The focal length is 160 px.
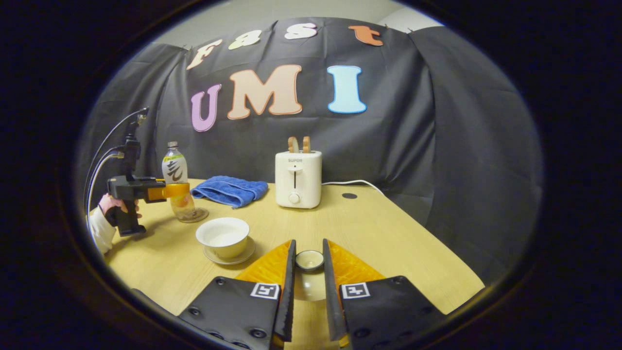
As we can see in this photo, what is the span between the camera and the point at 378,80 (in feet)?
1.827

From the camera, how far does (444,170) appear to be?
46.8 centimetres

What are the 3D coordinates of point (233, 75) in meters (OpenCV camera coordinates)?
(-0.430, -0.667, 0.629)

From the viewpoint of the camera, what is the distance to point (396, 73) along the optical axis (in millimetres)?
497

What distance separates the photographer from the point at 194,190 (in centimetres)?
46.1

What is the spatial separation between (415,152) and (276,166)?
57.1cm

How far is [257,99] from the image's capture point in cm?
67.4

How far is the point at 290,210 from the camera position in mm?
444

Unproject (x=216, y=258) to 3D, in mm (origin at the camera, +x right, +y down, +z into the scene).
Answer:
(-146, 143, 186)

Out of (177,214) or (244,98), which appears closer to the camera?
(177,214)

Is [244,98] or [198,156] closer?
[244,98]

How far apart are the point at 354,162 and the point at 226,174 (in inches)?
26.00

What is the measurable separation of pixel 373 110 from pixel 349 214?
20.17 inches

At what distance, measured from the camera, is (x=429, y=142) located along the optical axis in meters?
0.521

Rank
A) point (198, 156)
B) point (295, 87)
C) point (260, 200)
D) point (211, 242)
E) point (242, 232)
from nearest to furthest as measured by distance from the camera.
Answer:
1. point (211, 242)
2. point (242, 232)
3. point (260, 200)
4. point (295, 87)
5. point (198, 156)

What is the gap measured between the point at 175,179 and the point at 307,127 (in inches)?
23.34

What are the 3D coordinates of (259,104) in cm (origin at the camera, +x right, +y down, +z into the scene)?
(-25.2, -42.2, 68.1)

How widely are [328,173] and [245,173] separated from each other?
0.428 m

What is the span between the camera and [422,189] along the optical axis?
1.896 feet

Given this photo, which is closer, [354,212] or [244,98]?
[354,212]

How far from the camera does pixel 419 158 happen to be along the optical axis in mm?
562

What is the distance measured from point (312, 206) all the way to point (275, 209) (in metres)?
0.111

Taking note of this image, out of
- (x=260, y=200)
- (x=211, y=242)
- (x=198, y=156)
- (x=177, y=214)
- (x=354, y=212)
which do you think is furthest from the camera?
(x=198, y=156)
